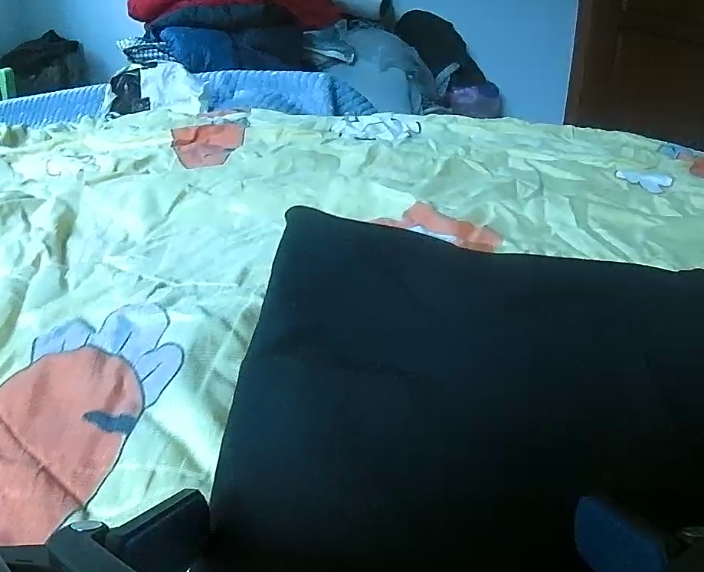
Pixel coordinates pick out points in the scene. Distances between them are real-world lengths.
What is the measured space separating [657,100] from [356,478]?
257.9cm

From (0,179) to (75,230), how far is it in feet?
0.724

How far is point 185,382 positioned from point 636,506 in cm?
17.7

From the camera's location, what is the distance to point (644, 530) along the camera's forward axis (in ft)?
0.322

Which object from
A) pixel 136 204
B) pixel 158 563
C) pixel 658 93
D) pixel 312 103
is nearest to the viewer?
pixel 158 563

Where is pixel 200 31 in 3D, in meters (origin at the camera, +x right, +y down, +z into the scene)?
(-0.478, -0.802, 1.620)

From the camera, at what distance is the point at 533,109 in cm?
233.9

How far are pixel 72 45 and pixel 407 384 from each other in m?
2.820

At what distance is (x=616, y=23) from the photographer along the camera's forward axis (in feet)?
6.808

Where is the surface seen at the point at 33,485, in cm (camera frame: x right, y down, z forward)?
(-12.2, 7.0, 18.2)

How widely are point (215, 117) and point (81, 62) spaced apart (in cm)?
222.8

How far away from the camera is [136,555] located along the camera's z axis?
99 mm

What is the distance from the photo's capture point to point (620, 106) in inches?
87.59

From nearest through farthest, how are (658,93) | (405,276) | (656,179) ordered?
(405,276) < (656,179) < (658,93)

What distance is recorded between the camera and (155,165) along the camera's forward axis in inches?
19.97

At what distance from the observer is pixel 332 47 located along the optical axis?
186.3 cm

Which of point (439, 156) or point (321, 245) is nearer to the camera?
point (321, 245)

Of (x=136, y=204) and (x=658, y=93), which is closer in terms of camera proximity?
(x=136, y=204)

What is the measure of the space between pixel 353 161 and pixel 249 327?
276 mm

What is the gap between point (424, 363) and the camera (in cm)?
20.3

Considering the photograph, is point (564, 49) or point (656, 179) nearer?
point (656, 179)

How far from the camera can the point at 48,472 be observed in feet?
0.619

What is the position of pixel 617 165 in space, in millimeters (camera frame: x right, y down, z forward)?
(265, -130, 530)
